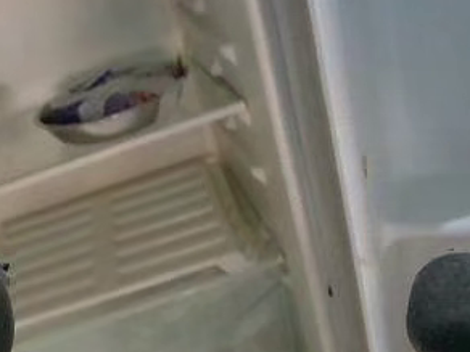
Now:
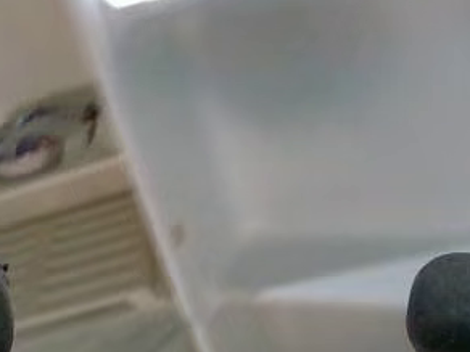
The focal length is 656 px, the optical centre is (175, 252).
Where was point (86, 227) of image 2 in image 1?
[145, 199]
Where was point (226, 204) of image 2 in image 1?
[390, 137]
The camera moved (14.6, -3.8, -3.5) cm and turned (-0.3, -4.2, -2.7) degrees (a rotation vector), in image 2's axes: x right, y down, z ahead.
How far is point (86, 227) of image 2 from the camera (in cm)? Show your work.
In image 1: (145, 199)
Lens distortion: small
With the camera's turn undone = (145, 199) rotated by (0.3, 4.2, 2.7) degrees = (196, 195)
Disparity in x = 196 − 86 = 110 px
Pixels from centre = 196 − 175 = 21 px
Depth = (focal length × move right − pixels from centre × move ahead) / disparity = (656 × 14.6 − 21 × (-3.5)) / 110 = (9577.6 − (-73.5)) / 110 = 9651.1 / 110 = 87.7 cm
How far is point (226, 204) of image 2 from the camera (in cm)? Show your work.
In image 1: (390, 137)
Lens distortion: small
With the camera's turn undone = (390, 137) rotated by (0.3, 4.2, 2.7) degrees = (450, 142)
Disparity in x = 450 − 226 = 224 px
Pixels from centre = 450 − 175 = 275 px
Depth = (focal length × move right − pixels from centre × move ahead) / disparity = (656 × 14.6 − 275 × (-3.5)) / 224 = (9577.6 − (-962.5)) / 224 = 10540.1 / 224 = 47.1 cm
